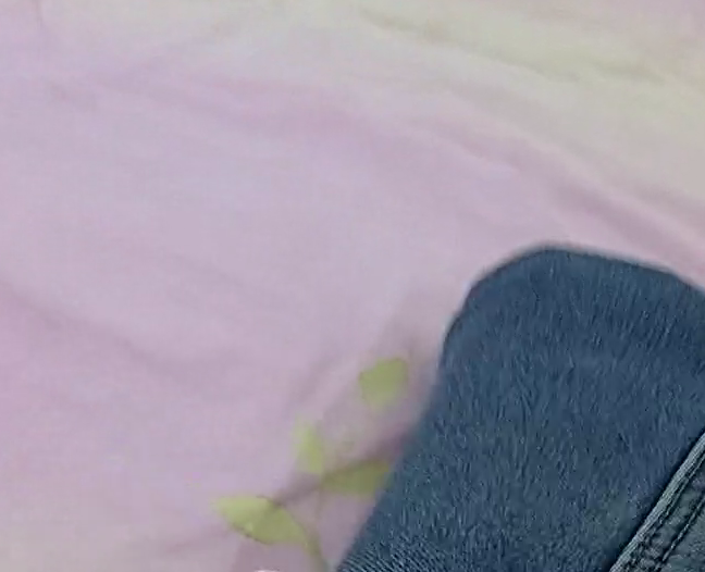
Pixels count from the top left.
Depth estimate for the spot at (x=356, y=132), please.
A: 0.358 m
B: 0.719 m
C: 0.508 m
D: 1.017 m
A
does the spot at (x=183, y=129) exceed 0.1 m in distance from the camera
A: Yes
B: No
A
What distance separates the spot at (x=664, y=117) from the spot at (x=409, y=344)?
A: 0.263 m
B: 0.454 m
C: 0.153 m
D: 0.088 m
A
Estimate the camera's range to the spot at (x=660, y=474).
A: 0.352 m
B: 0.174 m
B
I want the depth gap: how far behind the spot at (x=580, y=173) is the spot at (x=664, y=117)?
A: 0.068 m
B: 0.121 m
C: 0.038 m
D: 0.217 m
A
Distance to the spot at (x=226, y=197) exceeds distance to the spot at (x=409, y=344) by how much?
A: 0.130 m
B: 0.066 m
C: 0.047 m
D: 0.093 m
C
